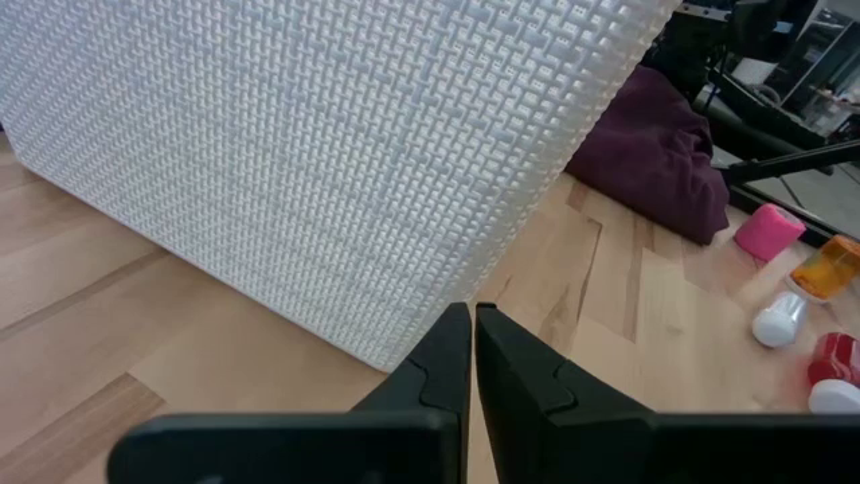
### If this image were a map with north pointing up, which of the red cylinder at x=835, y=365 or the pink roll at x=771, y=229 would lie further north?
the pink roll

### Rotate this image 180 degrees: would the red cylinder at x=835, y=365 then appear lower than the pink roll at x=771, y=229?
no

